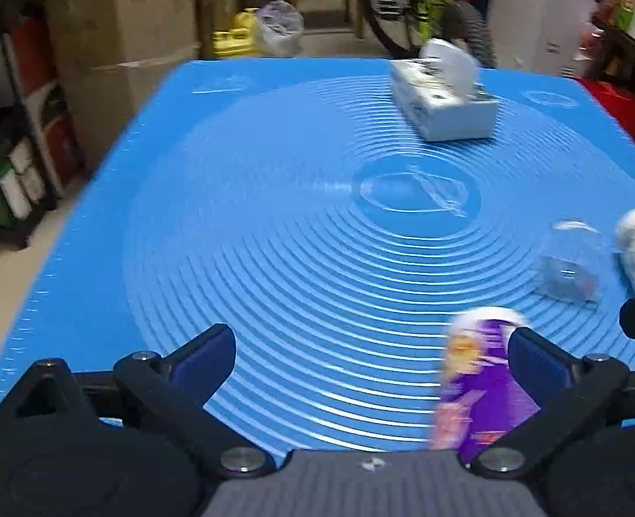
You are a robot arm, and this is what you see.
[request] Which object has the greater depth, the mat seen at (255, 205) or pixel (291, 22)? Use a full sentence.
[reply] Seen from the camera, of the mat seen at (255, 205) and pixel (291, 22) the further one is pixel (291, 22).
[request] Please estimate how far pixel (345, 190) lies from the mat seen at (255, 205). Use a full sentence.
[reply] The actual distance between pixel (345, 190) and the mat seen at (255, 205) is close to 86 millimeters.
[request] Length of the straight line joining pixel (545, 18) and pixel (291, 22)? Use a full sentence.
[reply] Pixel (545, 18) and pixel (291, 22) are 1040 millimeters apart.
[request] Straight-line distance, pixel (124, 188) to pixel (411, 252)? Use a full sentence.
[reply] Pixel (124, 188) and pixel (411, 252) are 293 millimeters apart.
